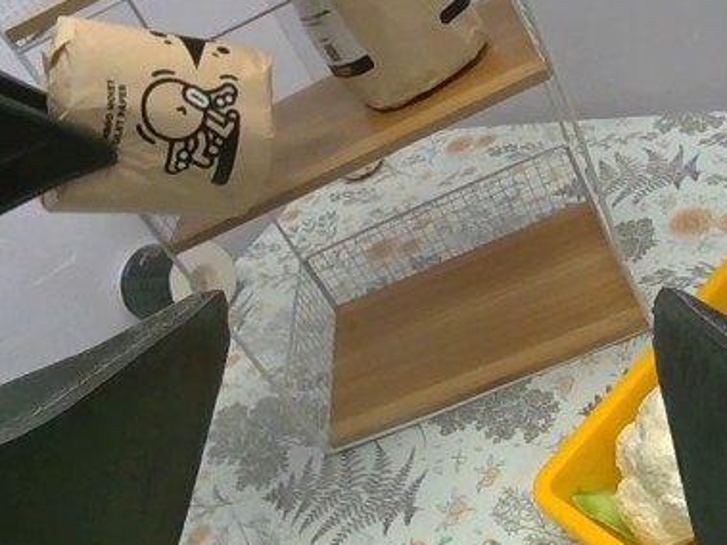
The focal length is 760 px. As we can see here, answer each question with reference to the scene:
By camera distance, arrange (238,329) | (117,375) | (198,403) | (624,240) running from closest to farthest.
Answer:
(117,375) < (198,403) < (624,240) < (238,329)

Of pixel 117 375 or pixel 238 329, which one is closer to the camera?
pixel 117 375

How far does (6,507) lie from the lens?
81 millimetres

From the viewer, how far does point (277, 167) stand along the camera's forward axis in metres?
0.555

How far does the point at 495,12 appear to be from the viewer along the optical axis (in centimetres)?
57.5

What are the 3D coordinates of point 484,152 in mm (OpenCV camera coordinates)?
(154, -153, 943)

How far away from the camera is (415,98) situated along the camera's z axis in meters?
0.521

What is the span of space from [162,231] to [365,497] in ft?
0.869

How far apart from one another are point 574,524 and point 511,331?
0.240m

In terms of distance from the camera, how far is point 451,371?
0.662 metres

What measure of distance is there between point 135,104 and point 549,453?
0.378m

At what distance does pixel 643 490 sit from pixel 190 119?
33.2cm

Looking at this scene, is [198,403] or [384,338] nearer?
[198,403]

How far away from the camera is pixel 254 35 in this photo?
3.543 feet

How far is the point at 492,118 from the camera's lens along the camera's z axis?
99.3 cm

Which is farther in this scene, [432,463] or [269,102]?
[432,463]

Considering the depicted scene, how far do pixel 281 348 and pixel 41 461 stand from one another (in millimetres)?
757

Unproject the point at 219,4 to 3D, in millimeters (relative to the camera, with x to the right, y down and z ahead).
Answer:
(-198, -369, 1037)

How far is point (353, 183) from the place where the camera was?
3.468 feet

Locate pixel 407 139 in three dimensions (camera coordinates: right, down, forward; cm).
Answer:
(2.9, -8.8, 49.0)

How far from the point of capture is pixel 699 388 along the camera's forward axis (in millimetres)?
119

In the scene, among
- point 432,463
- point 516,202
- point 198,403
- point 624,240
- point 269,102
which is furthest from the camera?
point 516,202

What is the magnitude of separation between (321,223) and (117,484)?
90.6cm
